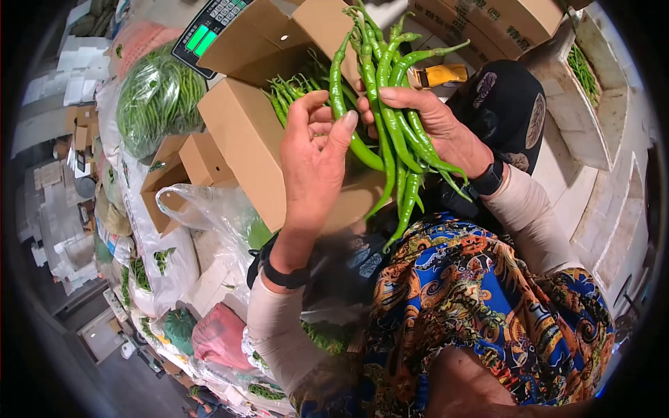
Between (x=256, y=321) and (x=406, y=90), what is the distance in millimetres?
335

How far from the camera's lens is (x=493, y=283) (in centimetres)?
18.4

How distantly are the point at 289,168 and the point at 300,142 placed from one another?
26 millimetres

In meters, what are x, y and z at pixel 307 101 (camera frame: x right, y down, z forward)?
(-0.029, -0.098, 0.202)

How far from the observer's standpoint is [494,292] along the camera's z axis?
171 millimetres

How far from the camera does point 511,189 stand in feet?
0.701

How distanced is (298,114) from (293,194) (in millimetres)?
78

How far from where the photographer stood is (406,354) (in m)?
0.178

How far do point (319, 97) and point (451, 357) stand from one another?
0.301 meters

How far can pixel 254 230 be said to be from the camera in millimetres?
431

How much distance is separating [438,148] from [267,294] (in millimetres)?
273

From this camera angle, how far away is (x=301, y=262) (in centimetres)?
23.4

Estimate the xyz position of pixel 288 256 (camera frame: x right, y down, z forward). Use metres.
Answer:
(-0.050, 0.062, 0.215)

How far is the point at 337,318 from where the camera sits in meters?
0.747

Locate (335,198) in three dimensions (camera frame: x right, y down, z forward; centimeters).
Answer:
(0.0, 0.1, 20.5)

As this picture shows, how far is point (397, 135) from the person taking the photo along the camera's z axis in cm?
19.9

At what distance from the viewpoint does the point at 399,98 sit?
0.185 meters

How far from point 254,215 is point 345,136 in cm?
32.1
